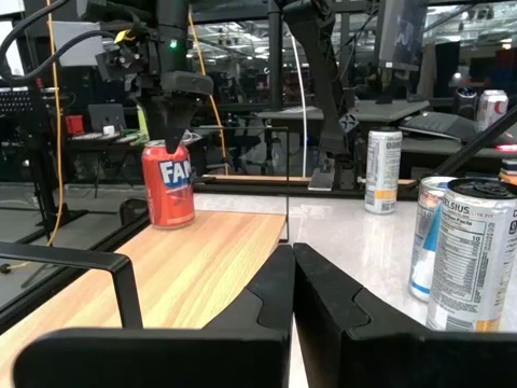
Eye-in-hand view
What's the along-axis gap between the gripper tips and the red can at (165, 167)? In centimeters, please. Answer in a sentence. Along the tool axis, the red can at (165, 167) sits beyond the tool tip by 35.6 centimeters.
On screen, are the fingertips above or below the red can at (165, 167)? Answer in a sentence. In the image, the fingertips are below the red can at (165, 167).
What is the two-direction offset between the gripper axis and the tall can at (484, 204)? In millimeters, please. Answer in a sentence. Aligning the claw with the tall can at (484, 204) in gripper coordinates takes 158 millimeters right and 37 millimeters down.
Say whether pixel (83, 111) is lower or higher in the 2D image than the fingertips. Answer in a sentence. In the 2D image, pixel (83, 111) appears higher than the fingertips.
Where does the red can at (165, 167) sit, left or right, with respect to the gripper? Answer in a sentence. Aligning the TCP with the red can at (165, 167) requires a shift to the left.
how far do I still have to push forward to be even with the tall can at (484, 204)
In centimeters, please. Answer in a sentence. Projected onto the approach axis, the distance from the fingertips to the tall can at (484, 204) comes to 14.3 centimeters.
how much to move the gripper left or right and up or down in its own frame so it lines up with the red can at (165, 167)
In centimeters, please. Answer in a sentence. The alignment correction needed for the red can at (165, 167) in the gripper's frame is 13.3 centimeters left and 6.6 centimeters down.
